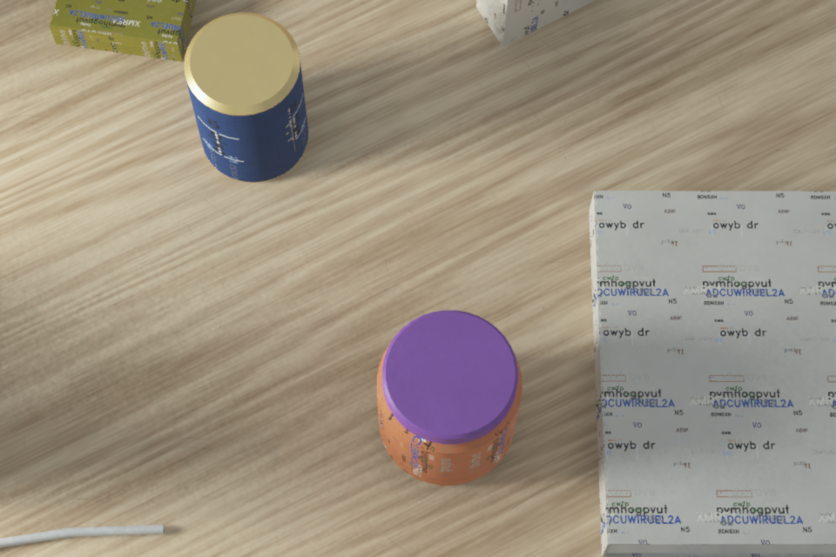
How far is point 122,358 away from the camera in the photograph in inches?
45.99

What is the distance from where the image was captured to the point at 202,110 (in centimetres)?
113.4

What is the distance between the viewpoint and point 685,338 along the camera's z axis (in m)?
1.139

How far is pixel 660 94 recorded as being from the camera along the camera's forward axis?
48.91 inches

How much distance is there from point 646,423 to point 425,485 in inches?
5.78

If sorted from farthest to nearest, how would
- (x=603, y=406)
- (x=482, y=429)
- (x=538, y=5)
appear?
(x=538, y=5) → (x=603, y=406) → (x=482, y=429)

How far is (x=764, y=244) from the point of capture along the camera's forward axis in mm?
1163

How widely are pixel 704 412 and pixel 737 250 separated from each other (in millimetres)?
115

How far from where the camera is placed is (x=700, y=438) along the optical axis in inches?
43.86

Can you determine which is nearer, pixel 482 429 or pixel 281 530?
pixel 482 429

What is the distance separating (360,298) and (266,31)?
18.8 centimetres

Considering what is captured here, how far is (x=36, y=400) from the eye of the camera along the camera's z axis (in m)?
1.157

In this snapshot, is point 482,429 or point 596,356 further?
point 596,356

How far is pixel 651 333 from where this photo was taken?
1.140 metres

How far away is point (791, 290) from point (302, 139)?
1.116 ft

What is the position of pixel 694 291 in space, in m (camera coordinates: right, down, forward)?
(0.180, 0.008, 1.151)

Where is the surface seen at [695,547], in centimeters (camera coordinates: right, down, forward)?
(17.3, 16.8, 110.7)
